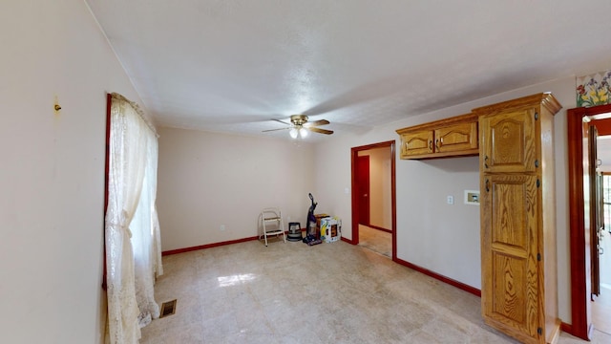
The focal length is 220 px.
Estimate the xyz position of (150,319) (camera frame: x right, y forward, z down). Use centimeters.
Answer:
(-152, 216, 144)

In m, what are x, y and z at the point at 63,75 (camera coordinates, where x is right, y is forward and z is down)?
(-1.09, 1.00, -0.44)

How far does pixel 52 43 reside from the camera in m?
0.91

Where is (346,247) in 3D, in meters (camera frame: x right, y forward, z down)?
(0.80, 4.34, 1.49)

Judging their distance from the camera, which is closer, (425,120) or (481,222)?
(481,222)

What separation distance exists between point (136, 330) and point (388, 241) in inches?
172

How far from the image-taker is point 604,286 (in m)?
2.74

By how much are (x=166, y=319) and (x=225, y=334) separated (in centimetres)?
69

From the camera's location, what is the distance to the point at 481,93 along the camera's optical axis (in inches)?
93.5

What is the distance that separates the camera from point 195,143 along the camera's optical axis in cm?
421

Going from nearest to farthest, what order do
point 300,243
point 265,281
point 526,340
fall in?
point 526,340 < point 265,281 < point 300,243

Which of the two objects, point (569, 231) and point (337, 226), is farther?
point (337, 226)

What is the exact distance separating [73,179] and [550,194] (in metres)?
3.43

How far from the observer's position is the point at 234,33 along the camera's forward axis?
138cm

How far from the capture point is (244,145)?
4730 millimetres

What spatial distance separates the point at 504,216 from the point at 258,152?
415 centimetres

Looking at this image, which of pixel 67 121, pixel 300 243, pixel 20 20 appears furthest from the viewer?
pixel 300 243

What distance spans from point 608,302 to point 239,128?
17.3 ft

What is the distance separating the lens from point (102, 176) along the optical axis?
1.47m

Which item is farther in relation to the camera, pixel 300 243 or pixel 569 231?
pixel 300 243

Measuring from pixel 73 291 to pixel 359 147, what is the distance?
404 cm

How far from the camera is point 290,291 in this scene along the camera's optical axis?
273 centimetres

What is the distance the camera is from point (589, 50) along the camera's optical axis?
1.57 metres
